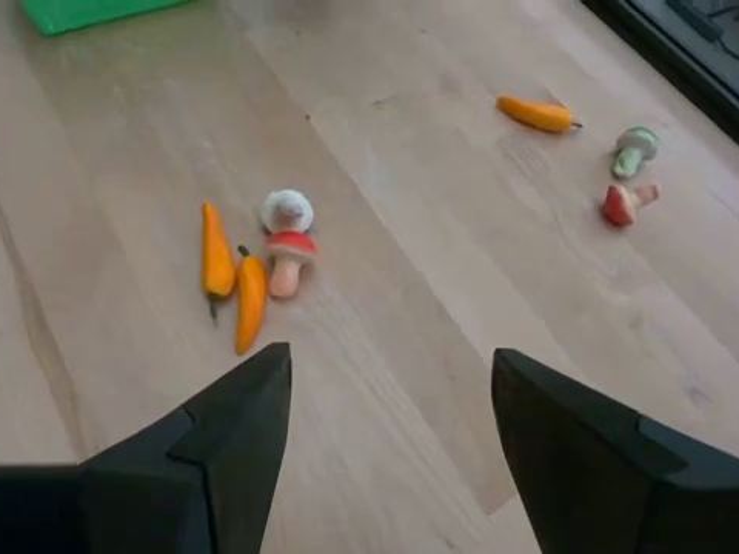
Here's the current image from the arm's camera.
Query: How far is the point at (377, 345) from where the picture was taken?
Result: 26.8 cm
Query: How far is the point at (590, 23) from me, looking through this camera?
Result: 44.5 cm
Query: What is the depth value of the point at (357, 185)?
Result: 31.6 cm
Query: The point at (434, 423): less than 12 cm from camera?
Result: No
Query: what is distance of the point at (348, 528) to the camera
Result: 22.4 cm
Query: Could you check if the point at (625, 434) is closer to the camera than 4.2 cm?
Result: No
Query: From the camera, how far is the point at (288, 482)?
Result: 22.8 cm
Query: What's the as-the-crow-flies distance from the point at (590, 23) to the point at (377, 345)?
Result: 36.8 cm
